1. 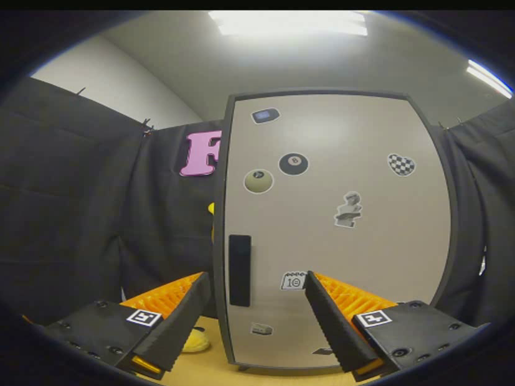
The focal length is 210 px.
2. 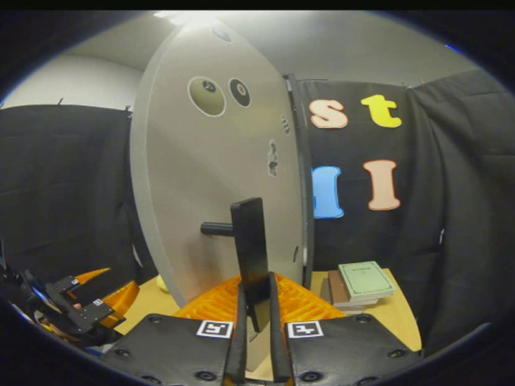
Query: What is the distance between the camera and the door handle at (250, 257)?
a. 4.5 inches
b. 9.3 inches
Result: a
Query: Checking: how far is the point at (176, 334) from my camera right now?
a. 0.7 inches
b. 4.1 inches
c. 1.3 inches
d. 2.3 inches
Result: d
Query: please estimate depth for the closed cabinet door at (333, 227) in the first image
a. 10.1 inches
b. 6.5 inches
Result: a
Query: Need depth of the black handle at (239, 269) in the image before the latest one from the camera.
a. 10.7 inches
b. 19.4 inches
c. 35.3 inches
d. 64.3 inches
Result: a
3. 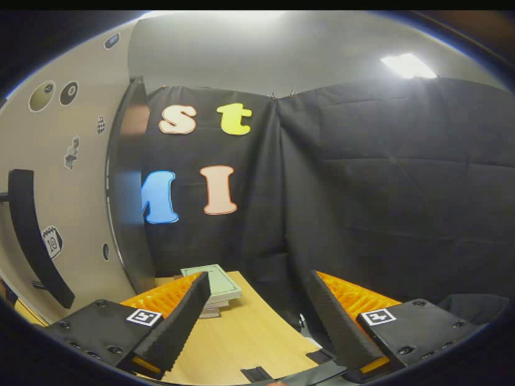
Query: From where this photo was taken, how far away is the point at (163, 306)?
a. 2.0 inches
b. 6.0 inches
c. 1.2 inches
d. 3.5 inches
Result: d
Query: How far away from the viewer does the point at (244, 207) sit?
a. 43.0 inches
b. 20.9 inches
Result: a
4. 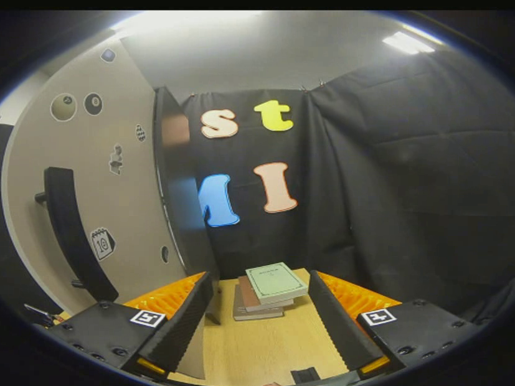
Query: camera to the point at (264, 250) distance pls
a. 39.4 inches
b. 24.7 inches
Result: a
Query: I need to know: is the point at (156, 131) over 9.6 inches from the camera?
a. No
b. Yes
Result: b
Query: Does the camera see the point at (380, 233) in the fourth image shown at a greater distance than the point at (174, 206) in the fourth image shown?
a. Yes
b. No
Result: a
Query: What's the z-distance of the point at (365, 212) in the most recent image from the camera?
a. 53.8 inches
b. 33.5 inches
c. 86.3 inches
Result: b
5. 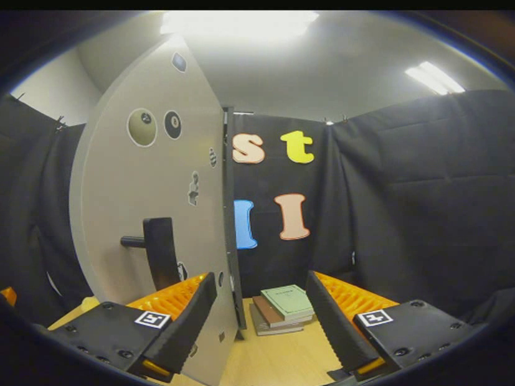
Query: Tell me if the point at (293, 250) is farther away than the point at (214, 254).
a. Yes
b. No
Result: a
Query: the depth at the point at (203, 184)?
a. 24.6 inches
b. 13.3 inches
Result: b
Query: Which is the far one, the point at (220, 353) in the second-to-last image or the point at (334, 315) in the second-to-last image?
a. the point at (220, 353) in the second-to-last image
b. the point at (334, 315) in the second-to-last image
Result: a
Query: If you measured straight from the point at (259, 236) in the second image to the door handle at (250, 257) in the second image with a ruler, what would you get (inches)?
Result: 0.6 inches
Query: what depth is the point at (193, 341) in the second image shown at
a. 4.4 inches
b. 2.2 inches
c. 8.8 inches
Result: b
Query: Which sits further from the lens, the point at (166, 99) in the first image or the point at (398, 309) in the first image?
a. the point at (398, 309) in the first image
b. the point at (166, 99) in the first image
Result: b
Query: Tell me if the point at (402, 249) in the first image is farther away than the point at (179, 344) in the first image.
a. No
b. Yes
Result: b
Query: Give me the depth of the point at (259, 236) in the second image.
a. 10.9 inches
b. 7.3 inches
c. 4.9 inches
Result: c
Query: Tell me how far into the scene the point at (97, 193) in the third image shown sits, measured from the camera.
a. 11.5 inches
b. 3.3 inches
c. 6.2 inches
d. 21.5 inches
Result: a
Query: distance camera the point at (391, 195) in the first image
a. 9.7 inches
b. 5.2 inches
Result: a
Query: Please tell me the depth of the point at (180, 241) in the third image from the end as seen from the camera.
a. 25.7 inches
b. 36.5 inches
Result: b
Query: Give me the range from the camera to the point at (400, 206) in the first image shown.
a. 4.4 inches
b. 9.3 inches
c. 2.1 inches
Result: b
